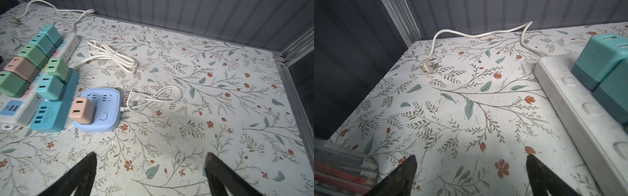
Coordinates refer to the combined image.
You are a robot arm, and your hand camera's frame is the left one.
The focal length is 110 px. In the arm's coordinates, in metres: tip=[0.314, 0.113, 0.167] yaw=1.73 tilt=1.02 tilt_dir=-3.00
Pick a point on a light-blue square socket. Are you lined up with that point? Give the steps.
Light-blue square socket: at (109, 122)
Spot straight below the gripper: (147, 163)
Offset right in the image ≈ -0.087 m
Offset up in the image ≈ 0.073 m
Image right, in the arm's axes = (cos(yaw), sin(yaw)) = (cos(1.73), sin(1.73)) = (-0.159, 0.987)
Image up, in the arm's axes = (-sin(yaw), cos(yaw)) = (-0.987, -0.159)
Move = offset right × image right + offset up × image up = -0.087 × (-0.159, 0.987) + 0.073 × (-0.987, -0.159) = (-0.058, -0.097) m
Target = tip + move = (0.314, 0.113) + (-0.058, -0.097) = (0.256, 0.016) m
Length of the move = √((-0.058)² + (-0.097)²) = 0.113 m
Lined up (within 0.02 m)? 0.113 ≥ 0.02, so no
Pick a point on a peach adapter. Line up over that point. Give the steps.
Peach adapter: at (82, 110)
Spot straight below the gripper: (147, 163)
Offset right in the image ≈ -0.123 m
Offset up in the image ≈ 0.079 m
Image right, in the arm's axes = (cos(yaw), sin(yaw)) = (cos(1.73), sin(1.73)) = (-0.159, 0.987)
Image up, in the arm's axes = (-sin(yaw), cos(yaw)) = (-0.987, -0.159)
Move = offset right × image right + offset up × image up = -0.123 × (-0.159, 0.987) + 0.079 × (-0.987, -0.159) = (-0.058, -0.134) m
Target = tip + move = (0.314, 0.113) + (-0.058, -0.134) = (0.256, -0.021) m
Length of the move = √((-0.058)² + (-0.134)²) = 0.146 m
Lined up to begin with (within 0.02 m)? 0.146 ≥ 0.02, so no
